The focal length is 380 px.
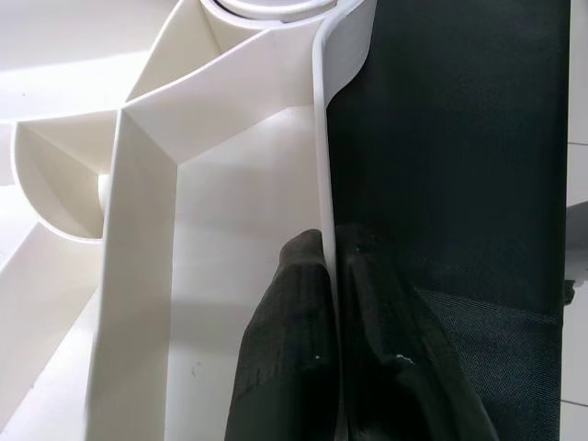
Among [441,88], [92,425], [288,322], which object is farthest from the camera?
[441,88]

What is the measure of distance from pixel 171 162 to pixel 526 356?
0.404ft

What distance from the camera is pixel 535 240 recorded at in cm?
9.5

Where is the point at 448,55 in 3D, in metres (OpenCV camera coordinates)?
(0.048, -0.052, 0.117)

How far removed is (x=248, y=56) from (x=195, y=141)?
0.157 feet

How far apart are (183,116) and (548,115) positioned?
0.363 ft

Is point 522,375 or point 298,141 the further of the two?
point 298,141

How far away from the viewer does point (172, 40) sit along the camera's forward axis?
0.370 feet

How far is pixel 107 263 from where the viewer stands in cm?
10.2

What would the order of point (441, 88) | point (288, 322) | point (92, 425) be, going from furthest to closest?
point (441, 88)
point (92, 425)
point (288, 322)

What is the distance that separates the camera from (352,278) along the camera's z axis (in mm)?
67

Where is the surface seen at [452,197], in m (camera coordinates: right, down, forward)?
(0.043, -0.006, 0.104)

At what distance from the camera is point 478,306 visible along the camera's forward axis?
3.67 inches

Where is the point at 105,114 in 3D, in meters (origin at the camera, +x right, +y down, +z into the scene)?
(-0.059, -0.033, 0.114)

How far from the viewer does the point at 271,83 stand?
0.347ft

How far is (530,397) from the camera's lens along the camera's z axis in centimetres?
8.4

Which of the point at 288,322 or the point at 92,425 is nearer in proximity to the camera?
the point at 288,322

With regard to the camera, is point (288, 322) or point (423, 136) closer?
point (288, 322)

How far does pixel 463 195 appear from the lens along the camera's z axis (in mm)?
104

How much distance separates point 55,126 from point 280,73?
75 mm

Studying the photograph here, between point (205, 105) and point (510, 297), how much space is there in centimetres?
10.4

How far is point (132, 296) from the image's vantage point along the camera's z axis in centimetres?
11.2
